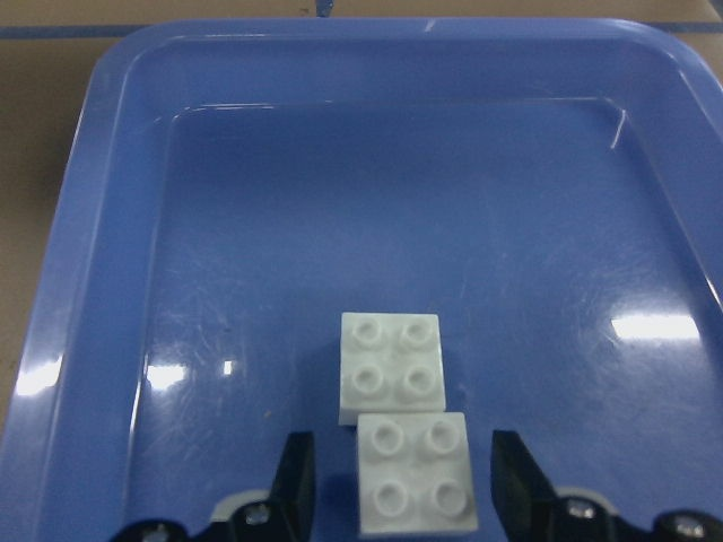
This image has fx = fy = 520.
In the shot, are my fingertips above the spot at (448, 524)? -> Yes.
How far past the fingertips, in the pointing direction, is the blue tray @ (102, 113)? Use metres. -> 0.051 metres.
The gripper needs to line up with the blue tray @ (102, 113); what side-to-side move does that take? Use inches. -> Left 4.4 inches.
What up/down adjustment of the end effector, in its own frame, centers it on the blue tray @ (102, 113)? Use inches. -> Up 4.5 inches.
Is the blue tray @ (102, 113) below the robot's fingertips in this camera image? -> No.
